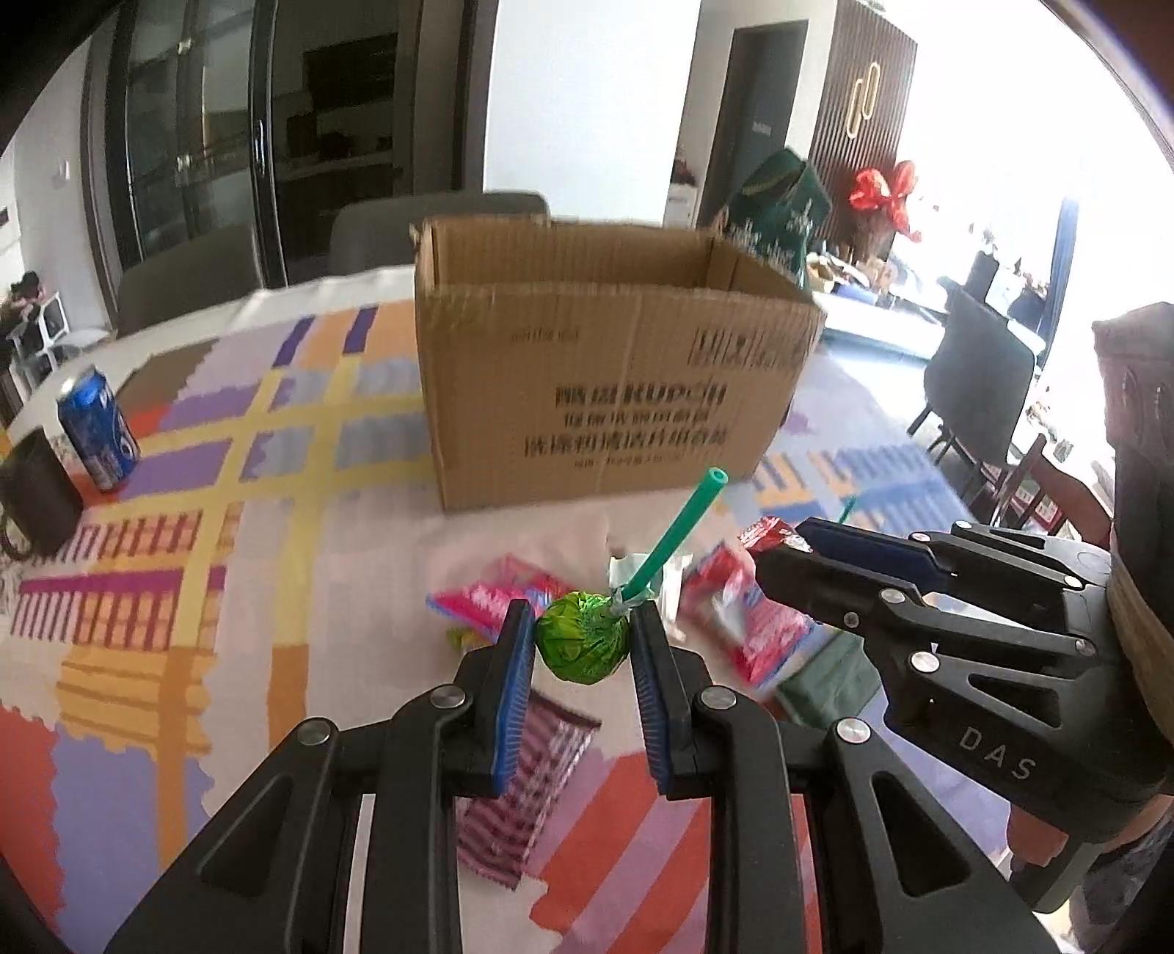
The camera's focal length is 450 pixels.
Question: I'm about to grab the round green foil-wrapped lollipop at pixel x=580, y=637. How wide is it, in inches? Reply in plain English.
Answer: The round green foil-wrapped lollipop at pixel x=580, y=637: about 0.9 inches.

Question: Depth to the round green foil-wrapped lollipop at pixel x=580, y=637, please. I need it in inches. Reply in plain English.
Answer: 4.4 inches or so.

